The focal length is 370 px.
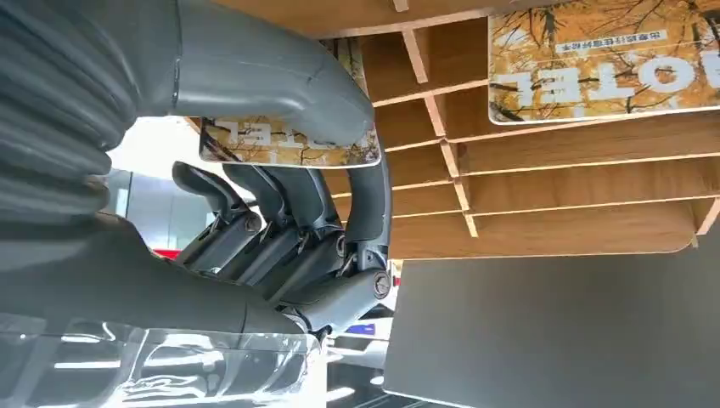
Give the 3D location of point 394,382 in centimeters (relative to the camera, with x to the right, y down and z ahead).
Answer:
(2.7, 13.9, 29.1)

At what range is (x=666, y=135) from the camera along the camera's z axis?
5.48 inches

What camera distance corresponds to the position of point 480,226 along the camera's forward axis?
22.2 cm

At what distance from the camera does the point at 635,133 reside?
144mm

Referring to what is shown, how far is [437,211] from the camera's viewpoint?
0.212 meters

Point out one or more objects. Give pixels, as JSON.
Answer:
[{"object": "yellow printed card", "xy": [340, 151]}]

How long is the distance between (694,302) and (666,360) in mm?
40

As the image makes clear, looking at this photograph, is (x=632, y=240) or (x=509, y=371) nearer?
(x=632, y=240)

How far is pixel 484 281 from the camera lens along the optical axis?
0.964ft

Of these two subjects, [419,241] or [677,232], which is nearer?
[677,232]

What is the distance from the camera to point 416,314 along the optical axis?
31.1cm

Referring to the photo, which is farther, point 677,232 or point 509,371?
point 509,371

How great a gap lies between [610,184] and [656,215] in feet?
0.110

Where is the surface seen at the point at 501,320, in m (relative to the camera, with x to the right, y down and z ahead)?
(0.105, 0.084, 0.272)

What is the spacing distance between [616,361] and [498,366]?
0.071 metres

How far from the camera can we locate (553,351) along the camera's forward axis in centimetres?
24.4

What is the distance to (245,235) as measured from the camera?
0.542 ft

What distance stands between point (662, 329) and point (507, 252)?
108 mm
